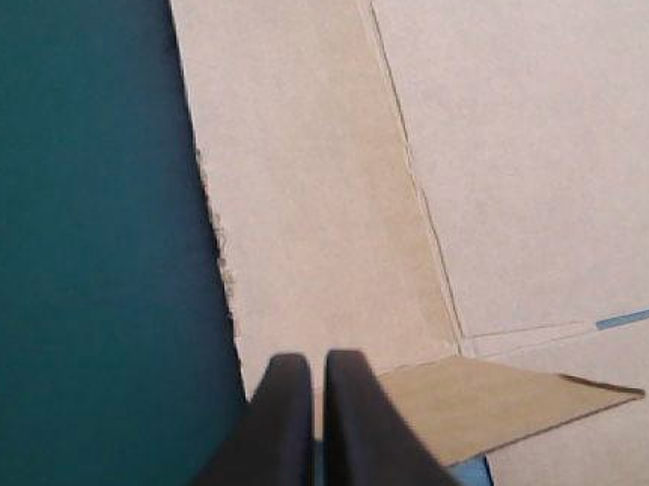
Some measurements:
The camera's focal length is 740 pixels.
Q: Judging from the image, how far is the surface at <175, 169> from the surface at <506, 12>? A rough figure will do. Answer in a sentence.
A: The distance of the surface at <175, 169> from the surface at <506, 12> is about 17 centimetres.
Q: Judging from the image, how far is the surface at <345, 330> from the surface at <57, 95>? A rough figure will do. Answer in a sentence.
A: The distance of the surface at <345, 330> from the surface at <57, 95> is about 16 centimetres.
Q: Judging from the image, how far is the surface at <646, 23> from the surface at <79, 23>? A rough figure will do. Answer in a sentence.
A: The distance of the surface at <646, 23> from the surface at <79, 23> is about 26 centimetres.
Q: Of the surface at <506, 12> and the surface at <82, 422>, which one is farther from the camera? Answer in a sentence.
A: Ranking the surface at <82, 422> and the surface at <506, 12> by depth, the farther comes out as the surface at <506, 12>.
Q: Distance of the surface at <79, 23> from the lens? A rough figure will do. Answer in a sentence.
A: The camera sees the surface at <79, 23> at a depth of 32 centimetres.
